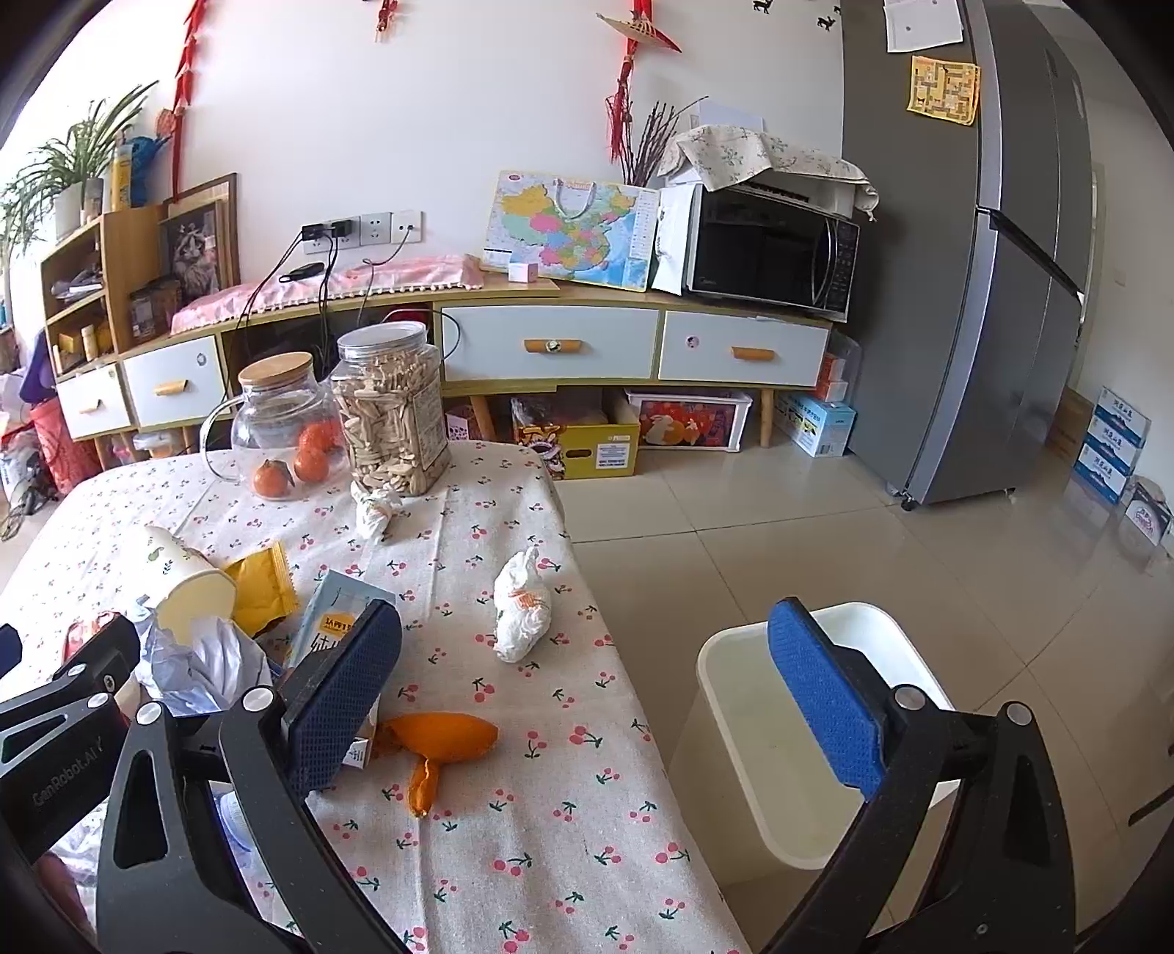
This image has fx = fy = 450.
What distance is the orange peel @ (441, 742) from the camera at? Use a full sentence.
In camera coordinates, the orange peel @ (441, 742) has a depth of 0.194 metres.
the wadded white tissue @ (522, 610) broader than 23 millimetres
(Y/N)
Y
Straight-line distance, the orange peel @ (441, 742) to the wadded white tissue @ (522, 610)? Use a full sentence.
The real-world distance between the orange peel @ (441, 742) and the wadded white tissue @ (522, 610) is approximately 0.103 metres.
